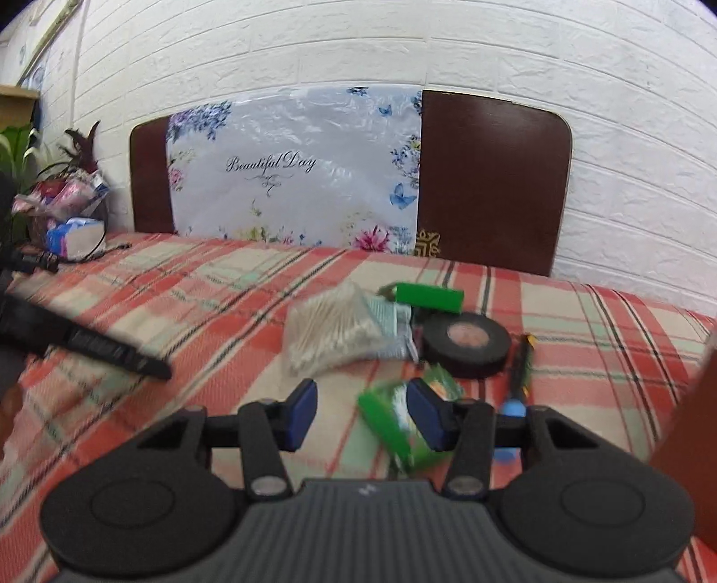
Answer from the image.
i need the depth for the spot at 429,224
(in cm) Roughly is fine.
From the lens, the spot at 429,224 is about 46 cm away.
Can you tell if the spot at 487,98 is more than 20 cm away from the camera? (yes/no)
Yes.
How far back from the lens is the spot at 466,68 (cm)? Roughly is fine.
Along the camera's viewing axis, the spot at 466,68 is 36 cm out.
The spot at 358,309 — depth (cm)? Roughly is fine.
The depth of the spot at 358,309 is 25 cm.
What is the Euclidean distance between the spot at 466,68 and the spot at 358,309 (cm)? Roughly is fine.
Measured point to point, the spot at 466,68 and the spot at 358,309 are 38 cm apart.
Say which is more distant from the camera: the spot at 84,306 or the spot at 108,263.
Between the spot at 84,306 and the spot at 108,263, the greater distance from the camera belongs to the spot at 108,263.
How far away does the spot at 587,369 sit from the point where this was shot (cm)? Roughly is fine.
The camera's distance to the spot at 587,369 comes out to 24 cm.
